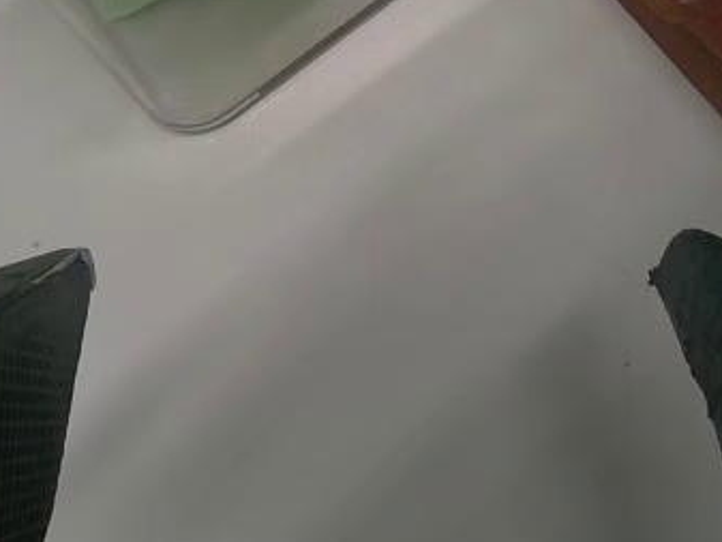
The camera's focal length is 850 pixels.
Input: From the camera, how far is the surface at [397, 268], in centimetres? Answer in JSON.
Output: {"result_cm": 15.6}
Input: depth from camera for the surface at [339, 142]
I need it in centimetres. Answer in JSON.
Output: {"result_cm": 16.8}
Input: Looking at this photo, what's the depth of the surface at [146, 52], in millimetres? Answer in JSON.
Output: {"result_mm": 176}
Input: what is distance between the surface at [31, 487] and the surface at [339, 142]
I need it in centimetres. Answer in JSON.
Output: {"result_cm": 10.3}
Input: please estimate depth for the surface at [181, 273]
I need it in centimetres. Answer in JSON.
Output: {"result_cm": 16.4}
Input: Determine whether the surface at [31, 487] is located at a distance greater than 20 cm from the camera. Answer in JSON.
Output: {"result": false}
